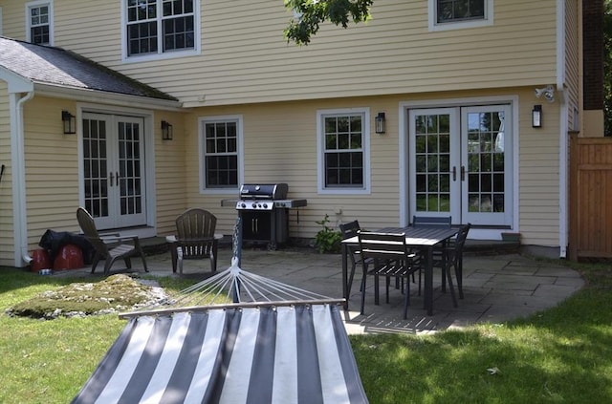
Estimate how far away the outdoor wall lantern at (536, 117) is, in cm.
1008.6
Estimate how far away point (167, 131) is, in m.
12.547
